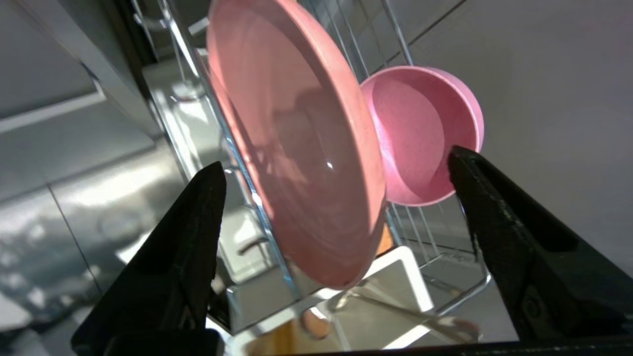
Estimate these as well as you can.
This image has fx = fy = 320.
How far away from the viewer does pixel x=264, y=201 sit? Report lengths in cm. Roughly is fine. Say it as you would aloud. Twenty-four centimetres
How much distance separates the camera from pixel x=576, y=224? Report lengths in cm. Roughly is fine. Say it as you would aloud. Thirty centimetres
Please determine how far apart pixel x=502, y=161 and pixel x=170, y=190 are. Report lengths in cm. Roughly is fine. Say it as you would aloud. Sixty-six centimetres
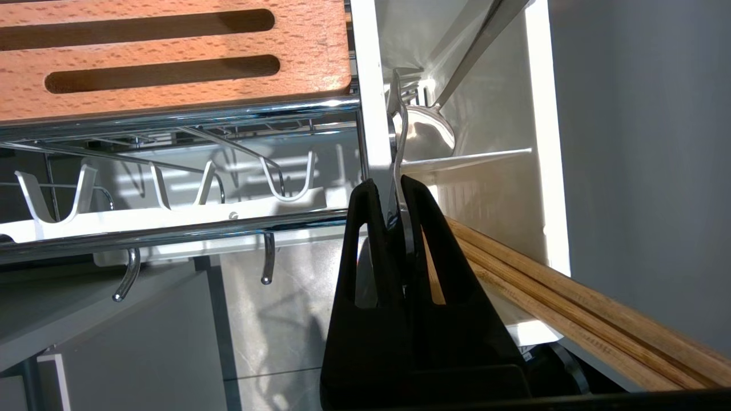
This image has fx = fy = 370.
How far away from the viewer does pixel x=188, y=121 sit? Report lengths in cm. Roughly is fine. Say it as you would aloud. Fifteen centimetres
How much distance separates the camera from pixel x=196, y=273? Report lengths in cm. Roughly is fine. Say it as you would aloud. Sixty-three centimetres
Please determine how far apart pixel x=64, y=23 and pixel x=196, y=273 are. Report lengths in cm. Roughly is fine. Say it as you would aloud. Fifty-five centimetres
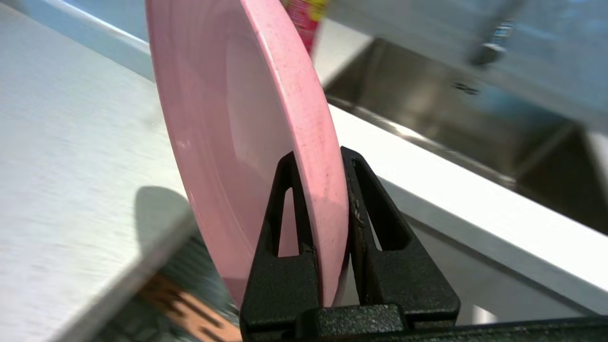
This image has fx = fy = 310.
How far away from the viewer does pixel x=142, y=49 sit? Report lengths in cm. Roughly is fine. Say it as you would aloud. Forty-five centimetres
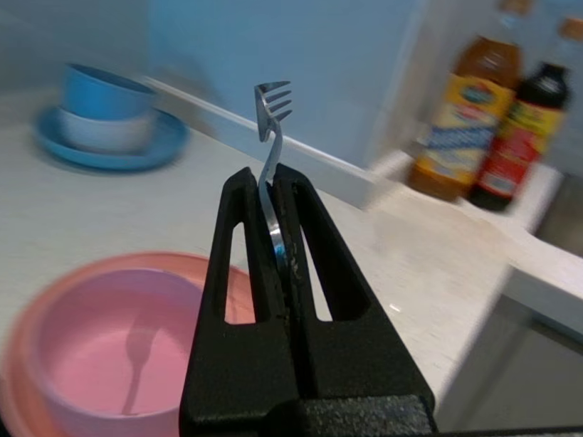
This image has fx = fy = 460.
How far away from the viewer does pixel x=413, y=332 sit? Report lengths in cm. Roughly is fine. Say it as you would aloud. Forty centimetres
